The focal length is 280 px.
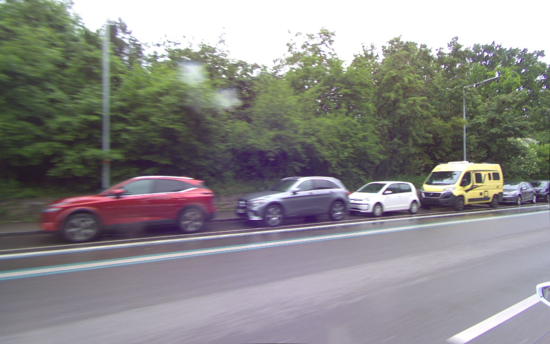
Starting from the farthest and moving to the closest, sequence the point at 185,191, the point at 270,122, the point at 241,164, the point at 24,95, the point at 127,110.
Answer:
the point at 241,164 → the point at 270,122 → the point at 127,110 → the point at 24,95 → the point at 185,191

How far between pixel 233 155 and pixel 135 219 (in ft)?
28.3

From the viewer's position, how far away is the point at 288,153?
15082 mm

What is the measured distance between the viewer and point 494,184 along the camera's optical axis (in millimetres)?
16481

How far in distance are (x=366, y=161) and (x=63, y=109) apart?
634 inches

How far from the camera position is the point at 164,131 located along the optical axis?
1117 cm

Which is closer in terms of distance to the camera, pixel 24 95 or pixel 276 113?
pixel 24 95

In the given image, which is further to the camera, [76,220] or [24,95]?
[24,95]

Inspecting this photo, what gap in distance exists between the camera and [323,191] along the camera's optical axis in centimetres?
1062

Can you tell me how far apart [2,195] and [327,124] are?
12.8 meters

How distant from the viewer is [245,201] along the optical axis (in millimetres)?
9565

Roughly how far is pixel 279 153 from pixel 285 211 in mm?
5687

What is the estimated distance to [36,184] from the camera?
1000 centimetres

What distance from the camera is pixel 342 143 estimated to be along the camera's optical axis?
52.1ft

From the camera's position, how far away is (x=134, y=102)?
11.3 m

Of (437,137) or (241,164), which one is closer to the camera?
(241,164)

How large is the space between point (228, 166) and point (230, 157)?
960mm

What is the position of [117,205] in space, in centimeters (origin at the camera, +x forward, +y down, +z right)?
(726, 78, -412)

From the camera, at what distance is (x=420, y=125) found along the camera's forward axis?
21636mm

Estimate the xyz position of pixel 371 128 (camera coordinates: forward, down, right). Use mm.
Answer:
(18545, -2898, 6215)

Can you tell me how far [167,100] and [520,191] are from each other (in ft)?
71.0

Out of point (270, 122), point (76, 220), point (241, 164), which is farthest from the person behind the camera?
point (241, 164)

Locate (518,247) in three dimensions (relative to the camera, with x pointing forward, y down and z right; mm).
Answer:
(6077, 1528, 5209)
